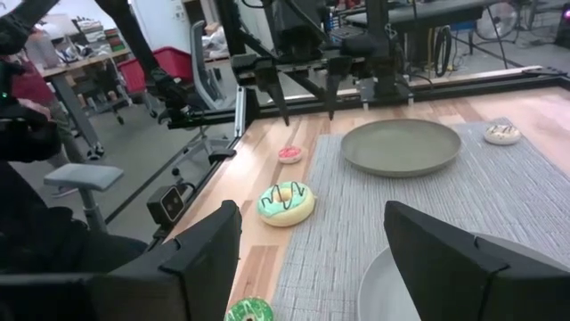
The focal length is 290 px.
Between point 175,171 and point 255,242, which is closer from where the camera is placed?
point 255,242

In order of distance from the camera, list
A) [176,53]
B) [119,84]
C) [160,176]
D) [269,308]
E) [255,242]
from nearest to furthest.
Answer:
[269,308], [255,242], [176,53], [160,176], [119,84]

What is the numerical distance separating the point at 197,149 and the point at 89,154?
49.54 inches

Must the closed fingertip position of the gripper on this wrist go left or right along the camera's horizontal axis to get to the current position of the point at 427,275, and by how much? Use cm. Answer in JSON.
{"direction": "right", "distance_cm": 2.9}

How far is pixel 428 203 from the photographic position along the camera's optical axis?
1.266 ft

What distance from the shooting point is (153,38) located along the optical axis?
12.146 ft

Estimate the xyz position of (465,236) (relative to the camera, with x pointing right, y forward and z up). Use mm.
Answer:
(47, 75, -19)

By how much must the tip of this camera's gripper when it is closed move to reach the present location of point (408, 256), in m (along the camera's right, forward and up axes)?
(0.028, -0.020, -0.011)

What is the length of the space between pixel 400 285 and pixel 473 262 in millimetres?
255

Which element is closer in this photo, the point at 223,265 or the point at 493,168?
the point at 223,265

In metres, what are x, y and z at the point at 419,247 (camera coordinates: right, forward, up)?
(0.038, 0.083, -0.024)

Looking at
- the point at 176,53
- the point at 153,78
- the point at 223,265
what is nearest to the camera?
the point at 223,265

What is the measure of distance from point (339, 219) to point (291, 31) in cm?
24.7

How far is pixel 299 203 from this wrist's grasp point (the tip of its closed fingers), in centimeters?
28.8

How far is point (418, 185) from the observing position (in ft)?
1.391

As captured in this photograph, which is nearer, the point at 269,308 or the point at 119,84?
the point at 269,308

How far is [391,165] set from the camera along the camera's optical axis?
475 millimetres

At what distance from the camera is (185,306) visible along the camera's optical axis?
6.1 centimetres

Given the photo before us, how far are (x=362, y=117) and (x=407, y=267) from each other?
0.628 meters

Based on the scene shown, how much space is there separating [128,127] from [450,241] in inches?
174.51

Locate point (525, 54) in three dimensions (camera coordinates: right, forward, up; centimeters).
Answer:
(279.3, 334.1, 125.7)

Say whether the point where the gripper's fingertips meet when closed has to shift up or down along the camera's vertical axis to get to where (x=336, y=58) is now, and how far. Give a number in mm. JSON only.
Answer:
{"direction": "up", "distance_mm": 147}

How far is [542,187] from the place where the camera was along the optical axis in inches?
14.67

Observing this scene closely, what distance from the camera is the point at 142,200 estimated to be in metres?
2.185

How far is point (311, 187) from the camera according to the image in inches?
18.55

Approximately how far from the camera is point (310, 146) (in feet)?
1.980

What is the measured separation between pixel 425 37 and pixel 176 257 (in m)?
1.785
